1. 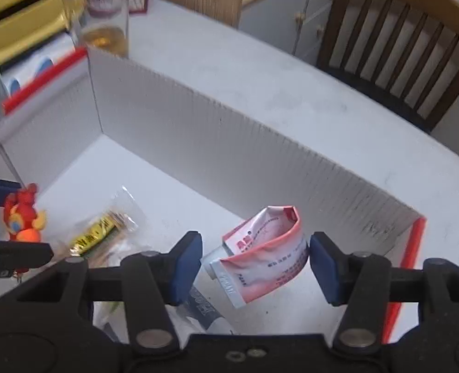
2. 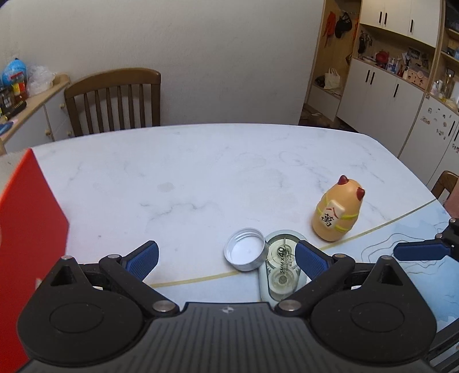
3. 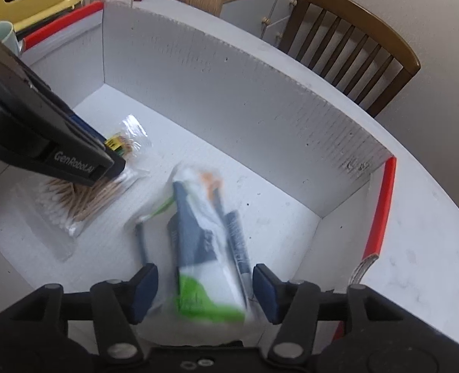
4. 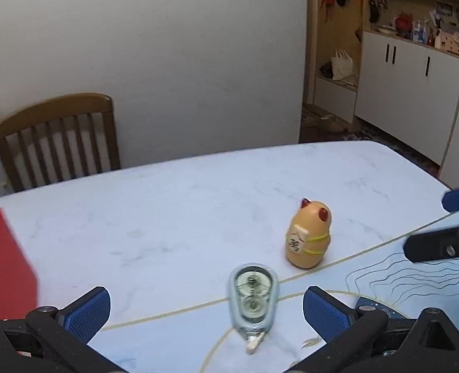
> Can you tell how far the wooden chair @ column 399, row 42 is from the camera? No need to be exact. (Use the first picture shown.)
0.84 metres
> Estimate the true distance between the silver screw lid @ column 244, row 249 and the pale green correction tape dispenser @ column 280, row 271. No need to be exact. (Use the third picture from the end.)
0.04 metres
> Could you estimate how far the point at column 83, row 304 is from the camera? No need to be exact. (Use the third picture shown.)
0.08 metres
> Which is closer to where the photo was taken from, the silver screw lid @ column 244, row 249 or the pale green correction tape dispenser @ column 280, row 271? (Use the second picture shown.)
the pale green correction tape dispenser
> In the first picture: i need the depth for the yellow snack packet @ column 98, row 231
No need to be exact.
0.23 metres
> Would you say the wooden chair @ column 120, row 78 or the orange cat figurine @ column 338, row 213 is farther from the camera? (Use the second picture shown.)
the wooden chair
